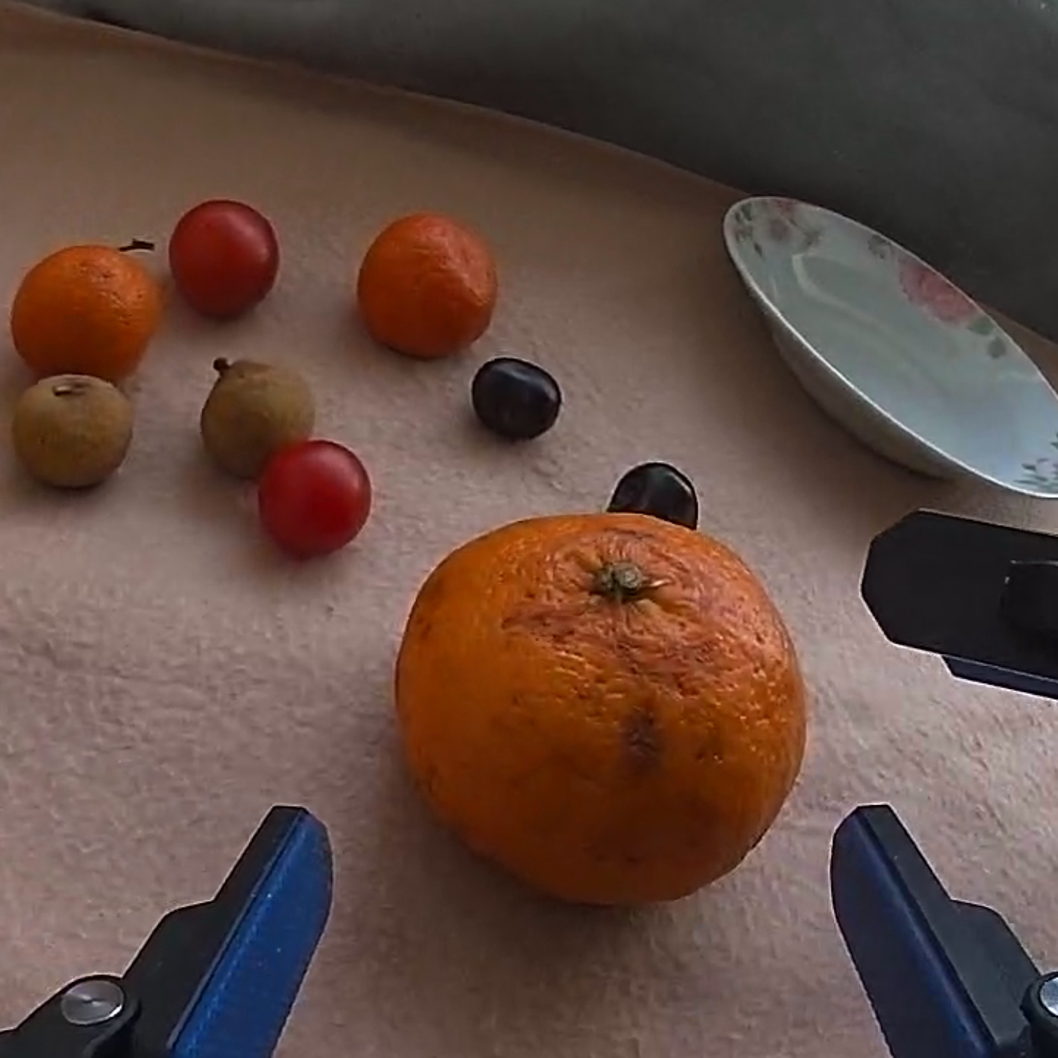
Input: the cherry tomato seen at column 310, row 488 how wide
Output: 2.4 cm.
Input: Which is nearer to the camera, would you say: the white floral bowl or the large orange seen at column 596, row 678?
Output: The large orange.
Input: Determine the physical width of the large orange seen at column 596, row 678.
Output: 6.7 cm.
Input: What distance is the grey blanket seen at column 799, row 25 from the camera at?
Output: 31.0 cm.
